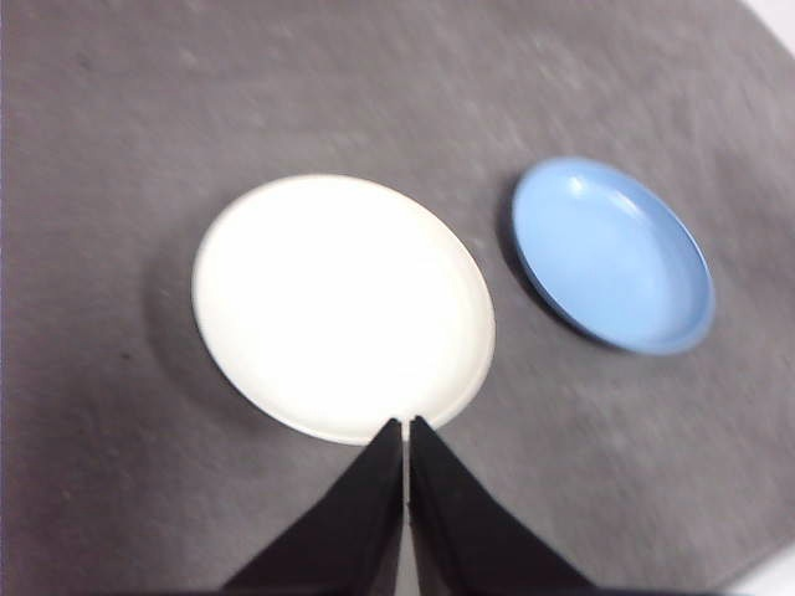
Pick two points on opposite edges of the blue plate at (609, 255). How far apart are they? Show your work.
True span ≈ 20.5 cm
Opposite edges: (526, 173), (697, 343)
Span in pixels = √((697 − 526)² + (343 − 173)²) = 241 px
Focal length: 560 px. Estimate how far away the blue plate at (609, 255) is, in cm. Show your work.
Distance = focal length × true span ÷ span in pixels = 560 × 20.5 ÷ 241 = 47.6 cm
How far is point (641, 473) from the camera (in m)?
0.41
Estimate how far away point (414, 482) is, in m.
0.10
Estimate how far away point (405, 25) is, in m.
0.60
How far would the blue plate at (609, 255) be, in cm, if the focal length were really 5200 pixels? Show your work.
Distance = focal length × true span ÷ span in pixels = 5200 × 20.5 ÷ 241 = 442.3 cm
